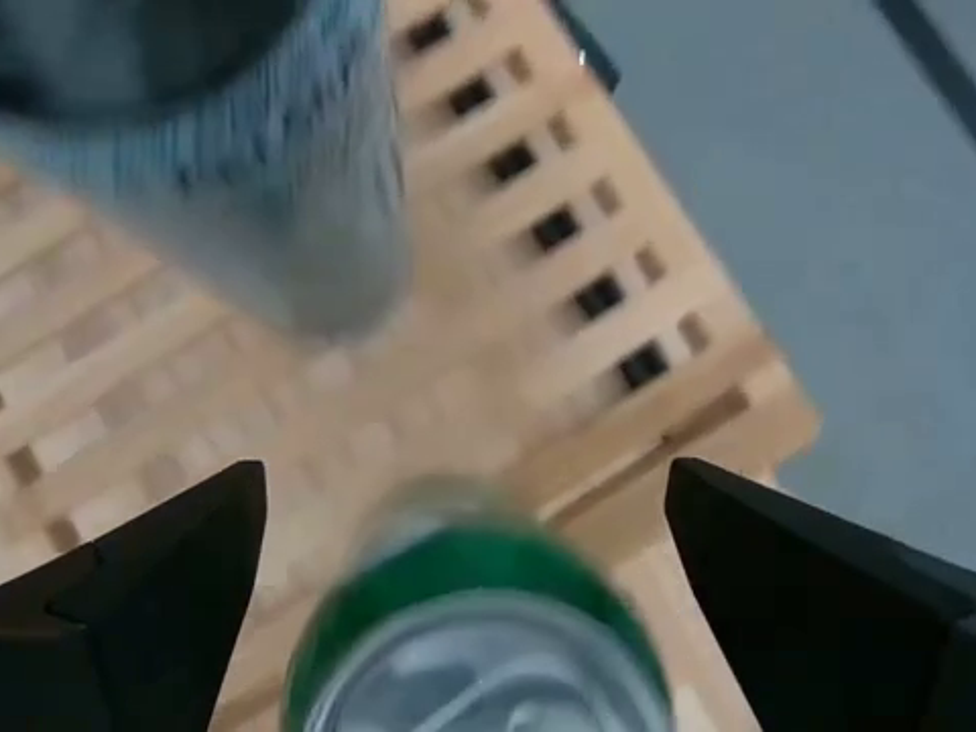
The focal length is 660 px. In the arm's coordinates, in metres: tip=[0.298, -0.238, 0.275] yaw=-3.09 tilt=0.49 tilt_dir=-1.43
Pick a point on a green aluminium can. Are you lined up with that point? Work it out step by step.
Green aluminium can: at (472, 637)
Where the gripper would land: (461, 471)
Error right in the picture ≈ -0.001 m
Error up in the picture ≈ -0.021 m
Picture right, in the arm's axes = (cos(yaw), sin(yaw)) = (cos(-3.09), sin(-3.09)) = (-0.999, -0.052)
Picture up, in the arm's axes = (-sin(yaw), cos(yaw)) = (0.052, -0.999)
Move = error right * picture right + error up * picture up = -0.001 * (-0.999, -0.052) + (-0.021) * (0.052, -0.999) = (0.000, 0.021) m
New position = tip + move = (0.298, -0.238) + (0.000, 0.021) = (0.298, -0.217) m
Distance to move = sqrt(0.000^2 + 0.021^2) = 0.021 m
Lined up (within 0.02 m)? 0.021 >= 0.02, so no
